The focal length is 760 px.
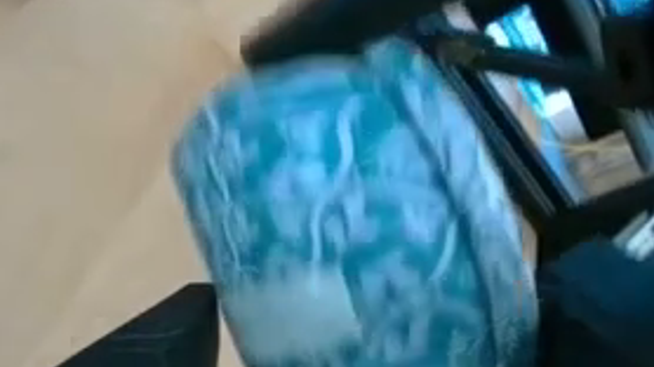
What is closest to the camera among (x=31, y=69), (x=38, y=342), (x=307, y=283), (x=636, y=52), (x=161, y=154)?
(x=307, y=283)

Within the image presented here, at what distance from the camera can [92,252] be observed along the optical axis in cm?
31.1

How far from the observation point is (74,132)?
327mm

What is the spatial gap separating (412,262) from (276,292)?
1.8 centimetres

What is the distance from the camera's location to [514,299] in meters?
0.10

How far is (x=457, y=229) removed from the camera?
98 mm

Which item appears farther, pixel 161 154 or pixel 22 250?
pixel 161 154

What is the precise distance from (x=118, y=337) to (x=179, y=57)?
331mm

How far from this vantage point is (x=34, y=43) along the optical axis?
327mm

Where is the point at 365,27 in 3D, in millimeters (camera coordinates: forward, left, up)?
(120, -6, 24)

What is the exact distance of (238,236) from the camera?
10.1 centimetres

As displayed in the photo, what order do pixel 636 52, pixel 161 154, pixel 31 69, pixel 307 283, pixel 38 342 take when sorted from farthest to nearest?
pixel 161 154
pixel 31 69
pixel 38 342
pixel 636 52
pixel 307 283

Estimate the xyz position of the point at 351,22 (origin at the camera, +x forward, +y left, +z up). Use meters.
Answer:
(0.119, -0.004, 0.025)

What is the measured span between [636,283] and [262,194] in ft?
0.35

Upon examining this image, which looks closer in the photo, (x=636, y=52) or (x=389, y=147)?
(x=389, y=147)

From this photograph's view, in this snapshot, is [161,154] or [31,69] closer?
[31,69]

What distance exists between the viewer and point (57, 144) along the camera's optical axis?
1.039 feet

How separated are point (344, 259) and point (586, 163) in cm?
78.8

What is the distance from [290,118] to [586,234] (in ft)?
2.08

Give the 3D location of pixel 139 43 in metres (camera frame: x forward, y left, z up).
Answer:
(0.381, 0.095, 0.070)

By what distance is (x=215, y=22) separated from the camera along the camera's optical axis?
0.44 meters

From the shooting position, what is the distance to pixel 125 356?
0.08 metres

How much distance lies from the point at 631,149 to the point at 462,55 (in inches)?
14.63
